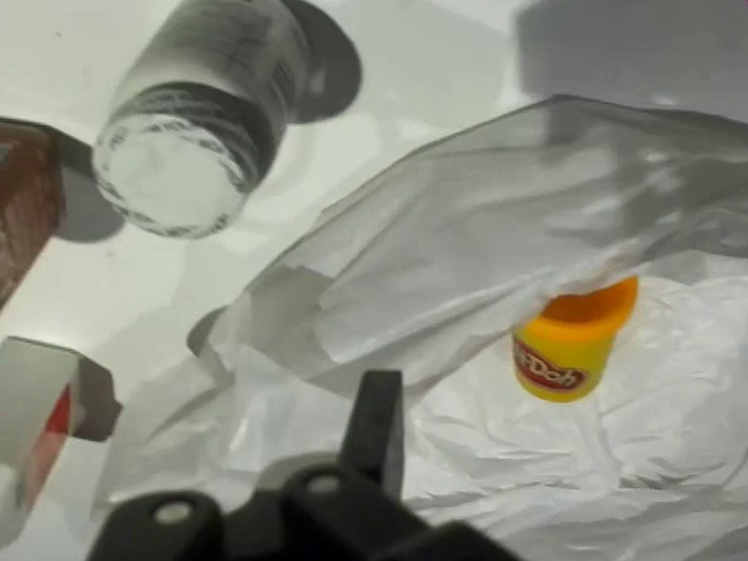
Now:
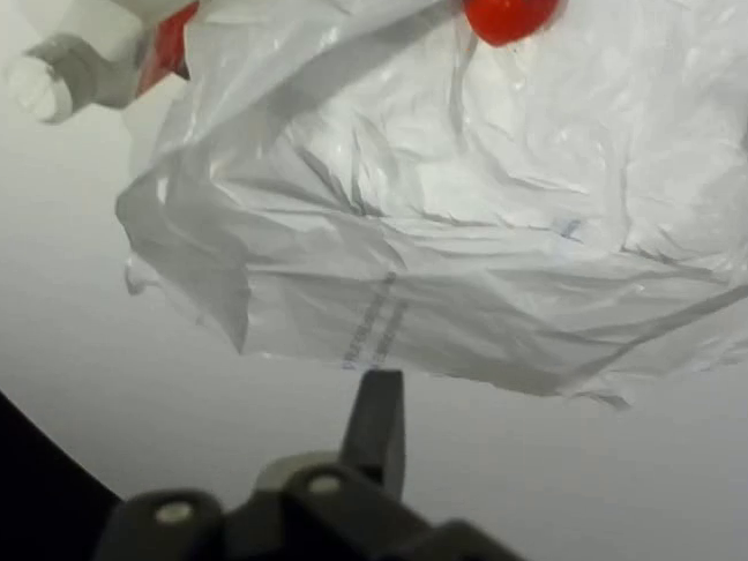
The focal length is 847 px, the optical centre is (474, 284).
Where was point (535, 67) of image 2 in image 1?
[474, 355]
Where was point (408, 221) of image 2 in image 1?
hidden
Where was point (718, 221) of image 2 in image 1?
[711, 443]
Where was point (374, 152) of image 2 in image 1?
hidden
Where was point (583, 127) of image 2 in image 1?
[543, 395]
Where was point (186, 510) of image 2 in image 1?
on the gripper
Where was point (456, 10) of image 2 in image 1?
hidden
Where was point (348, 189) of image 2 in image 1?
hidden
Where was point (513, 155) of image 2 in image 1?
[472, 433]
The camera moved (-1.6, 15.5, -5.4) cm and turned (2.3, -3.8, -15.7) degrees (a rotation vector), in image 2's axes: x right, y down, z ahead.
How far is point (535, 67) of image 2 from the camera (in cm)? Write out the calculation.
Match in image 1: (474, 355)
Lens distortion: small
Corrected for the turn = (474, 355) rotated by (-2.3, 3.8, 15.7) degrees = (506, 394)
Disparity in y = 394 - 67 = 327 px
Pixels from centre = 394 - 284 = 110 px
Depth = (focal length * move down - pixels from centre * move ahead) / disparity = (847 * 15.5 - 110 * (-5.4)) / 327 = (13128.5 - (-594)) / 327 = 13722.5 / 327 = 42.0 cm
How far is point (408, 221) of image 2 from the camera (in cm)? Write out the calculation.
Match in image 1: hidden, so can't triangulate
Depth by eye ≈ 48.3 cm
